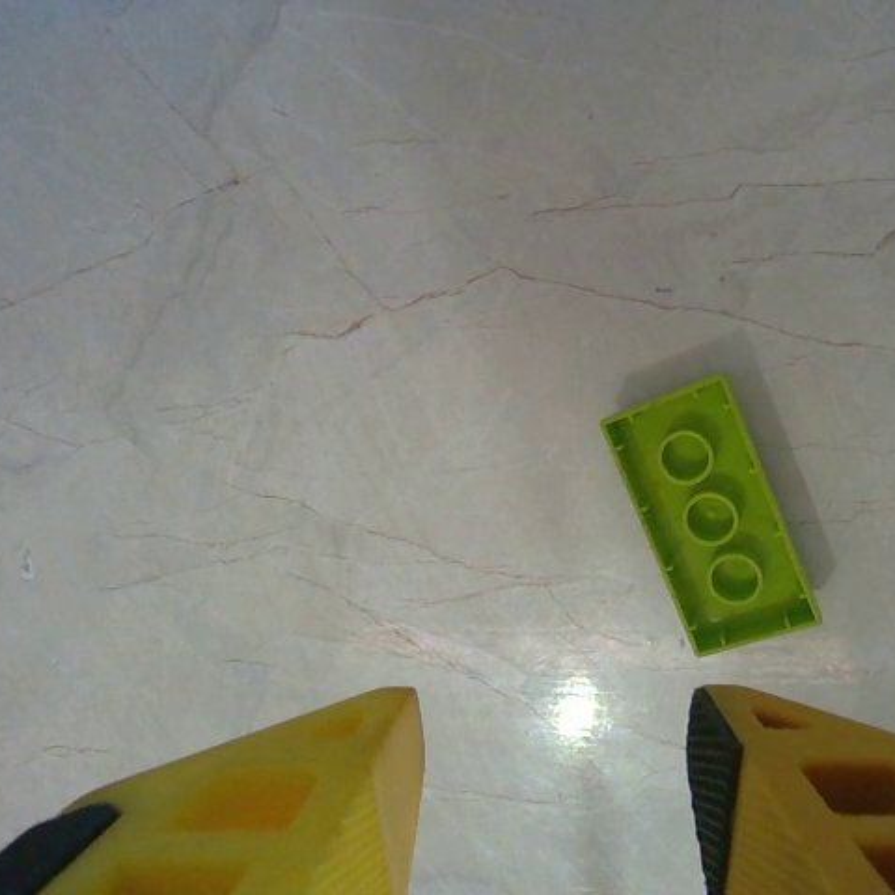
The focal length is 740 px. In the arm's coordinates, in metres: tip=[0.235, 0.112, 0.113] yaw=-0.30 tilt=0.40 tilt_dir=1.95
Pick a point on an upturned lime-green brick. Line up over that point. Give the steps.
Upturned lime-green brick: pixel (713, 513)
Spot straight below the gripper: (649, 536)
Error right in the picture ≈ 0.015 m
Error up in the picture ≈ 0.006 m
Picture right, in the arm's axes = (cos(yaw), sin(yaw)) = (cos(-0.30), sin(-0.30)) = (0.955, -0.296)
Picture up, in the arm's axes = (-sin(yaw), cos(yaw)) = (0.296, 0.955)
Move = error right × picture right + error up × picture up = 0.015 × (0.955, -0.296) + 0.006 × (0.296, 0.955) = (0.016, 0.001) m
Goal = tip + move = (0.235, 0.112) + (0.016, 0.001) = (0.251, 0.113) m
Length of the move = √(0.016² + 0.001²) = 0.016 m
Lined up to begin with (within 0.02 m)? 0.016 < 0.02, so yes
